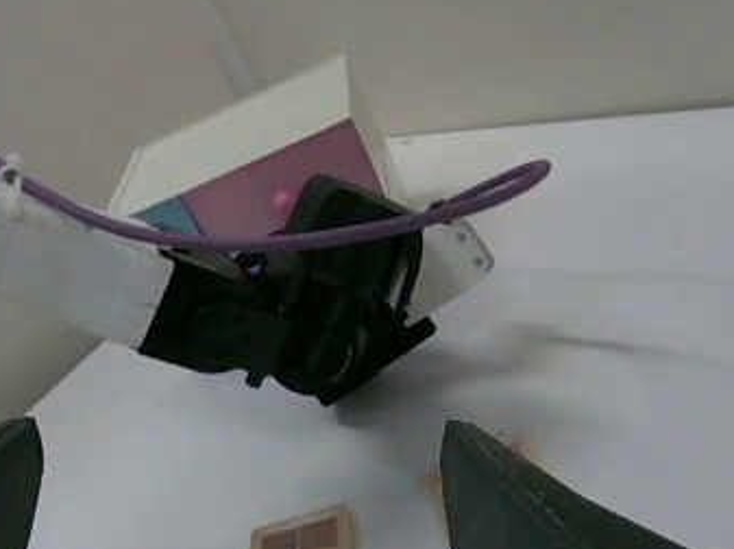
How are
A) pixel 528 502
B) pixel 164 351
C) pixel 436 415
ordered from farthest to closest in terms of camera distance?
pixel 436 415, pixel 164 351, pixel 528 502

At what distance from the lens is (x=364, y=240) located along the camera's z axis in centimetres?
45.0

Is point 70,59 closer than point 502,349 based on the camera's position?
No

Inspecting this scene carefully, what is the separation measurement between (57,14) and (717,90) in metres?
0.663

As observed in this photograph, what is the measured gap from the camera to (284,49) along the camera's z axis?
105.7cm

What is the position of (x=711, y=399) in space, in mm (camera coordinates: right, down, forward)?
(196, 73, 510)

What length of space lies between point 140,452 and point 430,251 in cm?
30.8

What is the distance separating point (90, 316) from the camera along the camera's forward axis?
42.6 centimetres

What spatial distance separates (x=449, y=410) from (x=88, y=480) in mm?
316

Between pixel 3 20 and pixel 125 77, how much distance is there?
0.151 meters

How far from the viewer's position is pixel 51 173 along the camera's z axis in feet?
2.975

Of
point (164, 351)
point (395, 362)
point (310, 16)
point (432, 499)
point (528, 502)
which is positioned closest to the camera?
point (528, 502)

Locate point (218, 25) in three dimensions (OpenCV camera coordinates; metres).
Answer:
(-0.186, -0.309, 1.068)

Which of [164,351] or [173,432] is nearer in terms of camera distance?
[164,351]

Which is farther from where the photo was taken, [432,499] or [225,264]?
[432,499]

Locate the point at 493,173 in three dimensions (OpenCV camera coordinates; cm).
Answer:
(12.0, -9.7, 86.1)

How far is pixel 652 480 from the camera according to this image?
0.477 metres

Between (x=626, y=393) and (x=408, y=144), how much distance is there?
53.6cm

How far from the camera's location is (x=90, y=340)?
0.946 meters

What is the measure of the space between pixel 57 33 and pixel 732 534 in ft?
2.631

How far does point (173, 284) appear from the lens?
1.438 ft

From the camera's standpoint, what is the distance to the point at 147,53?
993mm

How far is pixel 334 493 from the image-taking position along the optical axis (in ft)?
1.846
